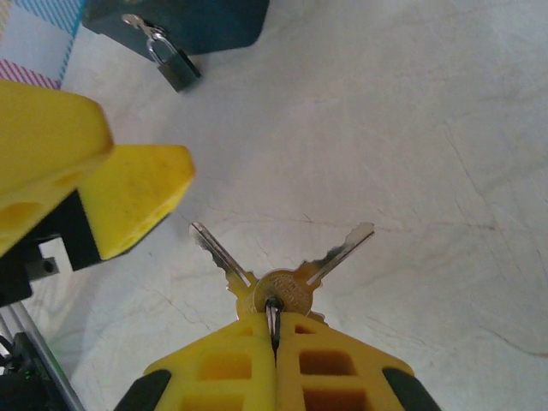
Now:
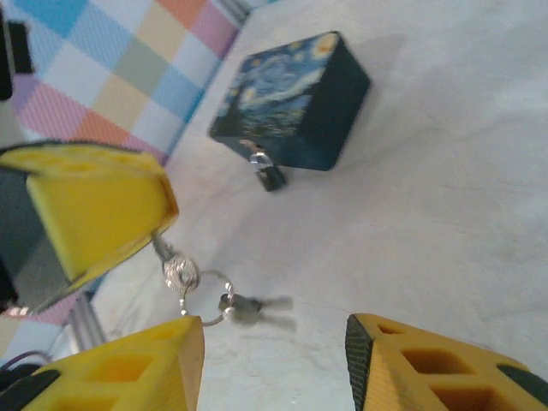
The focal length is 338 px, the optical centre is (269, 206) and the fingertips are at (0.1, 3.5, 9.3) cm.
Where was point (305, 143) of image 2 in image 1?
[213, 6]
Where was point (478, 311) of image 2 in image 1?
[472, 182]
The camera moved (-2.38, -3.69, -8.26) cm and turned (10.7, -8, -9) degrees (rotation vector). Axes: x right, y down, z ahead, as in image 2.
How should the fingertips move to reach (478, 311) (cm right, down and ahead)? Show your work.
Same point in image 1: (472, 182)
Lens distortion: small
With the camera's turn undone = (472, 182) rotated by (-10.7, 8, 9) degrees = (542, 286)
Shift in x = 542 − 478 = 64 px
Pixels from centre = 542 − 269 = 273 px
Depth = (focal length × move right − pixels from centre × move ahead) ÷ shift = (338 × (-2.38) − 273 × (-8.26)) ÷ 64 = (-804.44 − (-2254.98)) ÷ 64 = 1450.54 ÷ 64 = 22.7 cm
Right of the camera ≈ 14.2 cm
Down from the camera ≈ 7.1 cm
From the fingertips = (right, down, depth) − fingertips = (14.2, 7.1, 22.7) − (0.1, 3.5, 9.3) = (14.1, 3.6, 13.4) cm
Between the fingers? no
